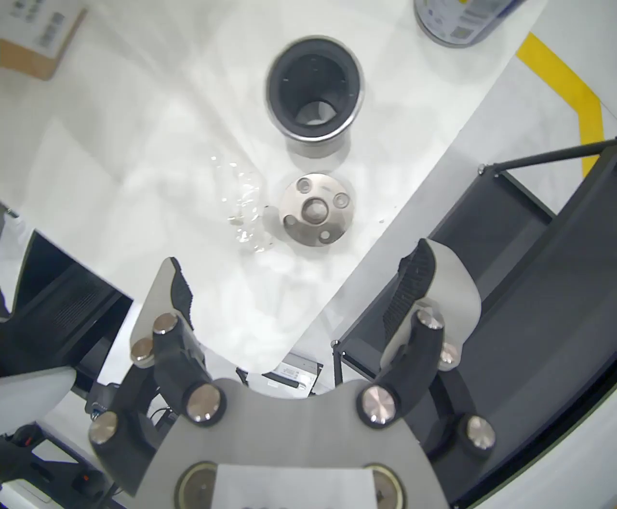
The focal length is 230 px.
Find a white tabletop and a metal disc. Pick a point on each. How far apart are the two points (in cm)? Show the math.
White tabletop: pixel (120, 169), depth ≈ 20.8 cm
Metal disc: pixel (315, 209), depth ≈ 17.6 cm
Offset across the image ≈ 18.5 cm
Depth offset = 20.8 - 17.6 = 3.2 cm
Straight-line distance = √(offset across the image² + depth offset²) = √(18.5² + 3.2²) = 18.8 cm
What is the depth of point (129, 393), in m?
0.071
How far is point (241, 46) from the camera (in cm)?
17.2
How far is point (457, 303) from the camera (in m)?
0.080
